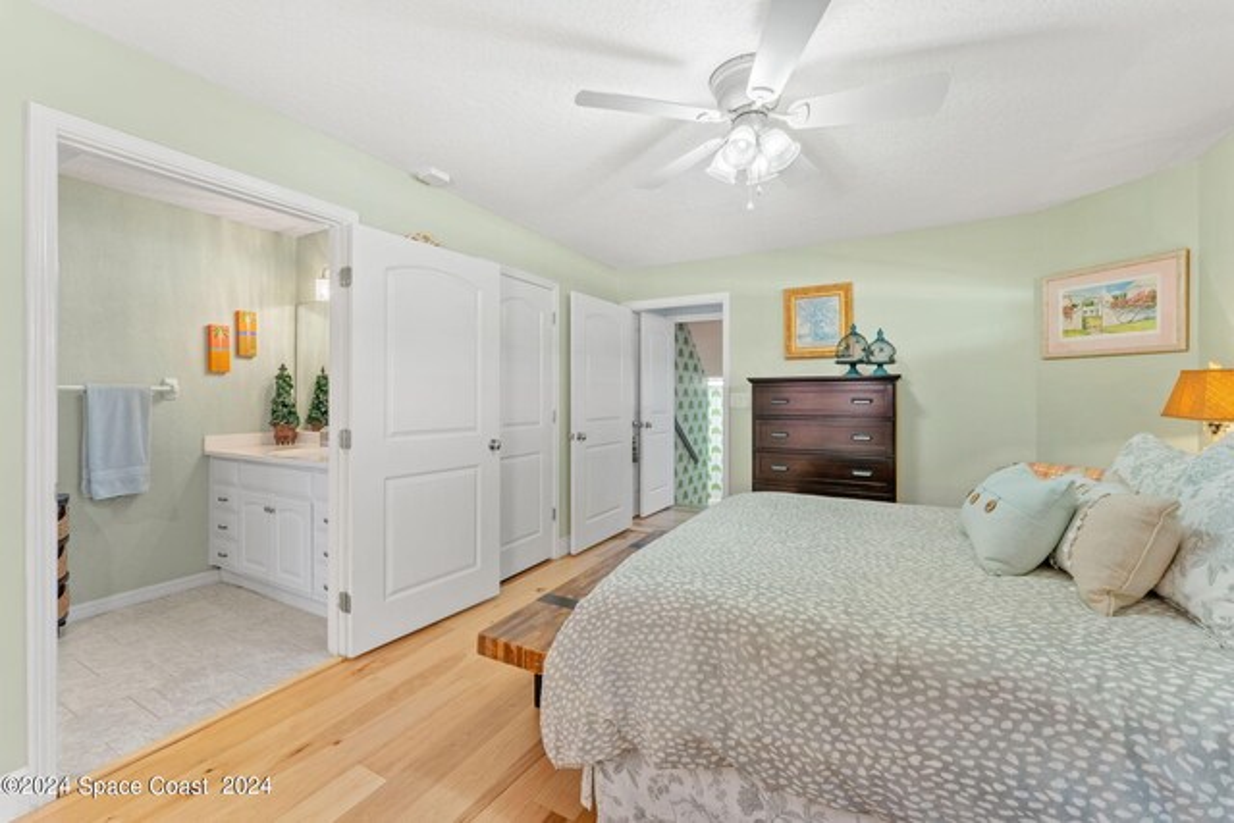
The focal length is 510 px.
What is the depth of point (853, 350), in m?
3.275
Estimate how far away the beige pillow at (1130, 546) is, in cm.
114.2
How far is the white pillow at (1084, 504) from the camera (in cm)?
139.2
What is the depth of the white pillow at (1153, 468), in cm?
148.9
